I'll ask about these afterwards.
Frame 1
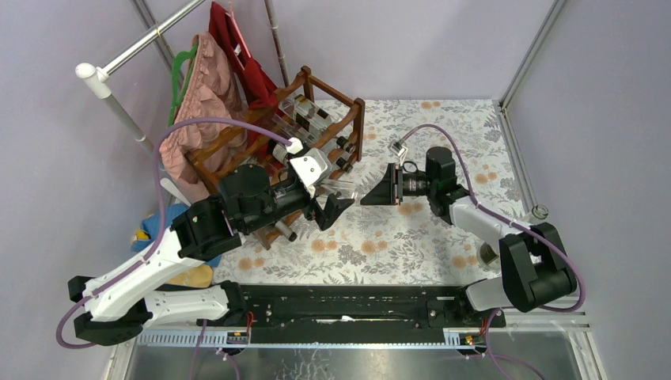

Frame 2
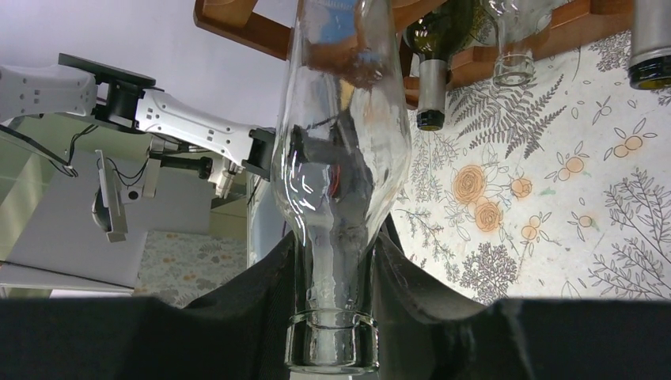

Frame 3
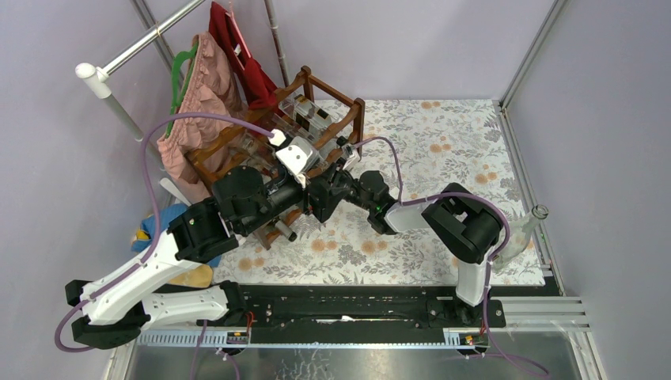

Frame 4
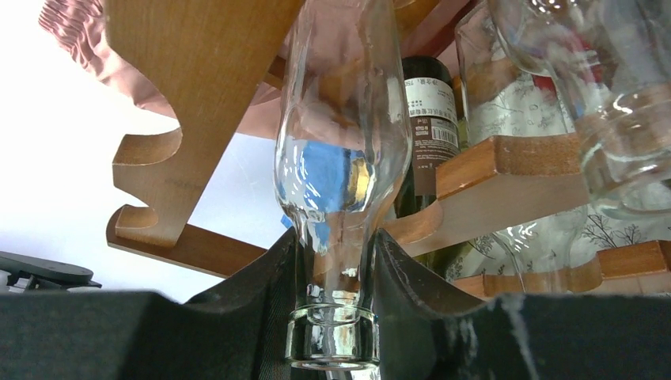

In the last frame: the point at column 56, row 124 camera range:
52 cm
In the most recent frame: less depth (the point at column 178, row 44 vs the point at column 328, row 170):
the point at column 178, row 44
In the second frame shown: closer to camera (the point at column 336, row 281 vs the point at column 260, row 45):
the point at column 336, row 281
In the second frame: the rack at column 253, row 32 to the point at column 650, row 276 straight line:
36 cm
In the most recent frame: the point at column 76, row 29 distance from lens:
30 cm
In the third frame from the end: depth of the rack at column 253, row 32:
33 cm
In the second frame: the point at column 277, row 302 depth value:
9 cm
